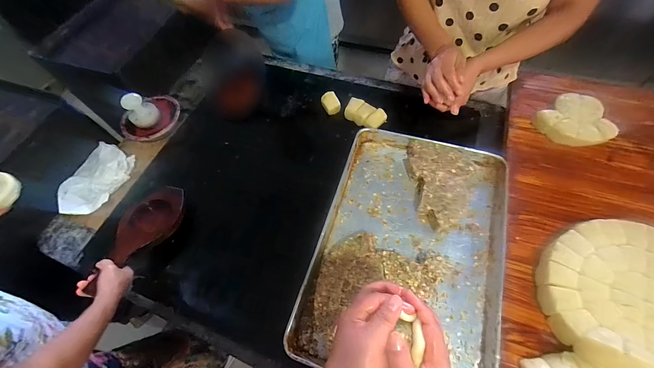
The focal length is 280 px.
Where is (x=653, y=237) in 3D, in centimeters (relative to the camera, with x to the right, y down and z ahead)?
(64.8, 10.5, 55.1)

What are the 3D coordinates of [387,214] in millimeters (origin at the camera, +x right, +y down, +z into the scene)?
(160, 79, 729)

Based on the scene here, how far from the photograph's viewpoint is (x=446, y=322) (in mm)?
603

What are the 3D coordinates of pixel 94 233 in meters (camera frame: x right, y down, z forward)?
(-0.662, 0.140, 0.789)

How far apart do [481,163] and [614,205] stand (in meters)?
0.30

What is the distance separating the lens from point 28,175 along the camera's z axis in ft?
2.41

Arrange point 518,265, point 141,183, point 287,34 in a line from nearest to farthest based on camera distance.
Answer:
1. point 518,265
2. point 141,183
3. point 287,34

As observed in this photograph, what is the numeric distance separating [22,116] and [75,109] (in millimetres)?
131

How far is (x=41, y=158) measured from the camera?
0.75 metres

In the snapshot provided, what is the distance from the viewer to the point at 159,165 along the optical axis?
2.814 feet

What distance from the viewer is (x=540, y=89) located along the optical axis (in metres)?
0.86

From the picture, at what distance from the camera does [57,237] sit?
2.585 feet

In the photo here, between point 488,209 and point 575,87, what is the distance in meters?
0.50

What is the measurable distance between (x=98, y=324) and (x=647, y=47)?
103.11 inches

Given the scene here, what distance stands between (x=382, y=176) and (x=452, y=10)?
1.429 feet

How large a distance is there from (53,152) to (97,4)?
2.198ft

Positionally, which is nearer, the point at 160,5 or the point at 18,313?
the point at 18,313

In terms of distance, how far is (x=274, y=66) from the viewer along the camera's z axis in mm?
1058

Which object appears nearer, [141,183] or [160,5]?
[141,183]

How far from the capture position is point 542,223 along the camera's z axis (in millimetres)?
656

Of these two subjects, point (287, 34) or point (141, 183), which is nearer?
point (141, 183)

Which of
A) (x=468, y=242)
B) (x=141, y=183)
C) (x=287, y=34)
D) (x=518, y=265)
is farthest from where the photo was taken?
(x=287, y=34)

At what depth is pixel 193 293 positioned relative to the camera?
0.68 m
